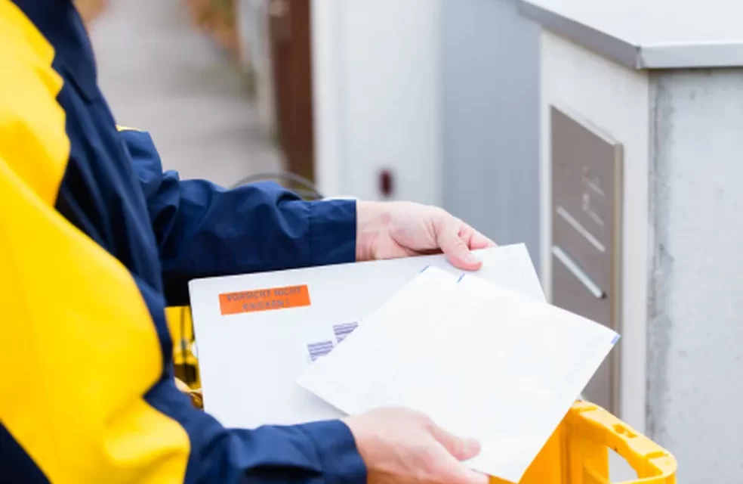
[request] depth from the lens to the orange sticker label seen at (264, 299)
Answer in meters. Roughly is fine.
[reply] 1.49 m, roughly.
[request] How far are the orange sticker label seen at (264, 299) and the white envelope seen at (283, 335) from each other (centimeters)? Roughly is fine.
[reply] roughly 6 cm
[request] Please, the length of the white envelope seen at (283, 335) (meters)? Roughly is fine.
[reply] Maybe 0.34 m.
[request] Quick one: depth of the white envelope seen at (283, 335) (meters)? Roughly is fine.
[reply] Estimated at 1.44 m.
